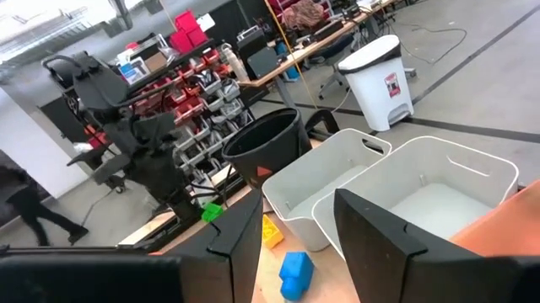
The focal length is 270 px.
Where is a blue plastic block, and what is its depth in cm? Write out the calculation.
Pixel: (297, 268)
Edges: (280, 271), (310, 280)
Span in pixels = √((310 − 280)² + (280 − 271)²) = 31 px
Real span ≈ 4.2 cm
Depth = focal length × real span / span in pixels = 270 × 4.2 / 31 = 36.6 cm
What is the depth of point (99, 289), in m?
0.04
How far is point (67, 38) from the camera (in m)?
4.00
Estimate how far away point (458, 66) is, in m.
2.44
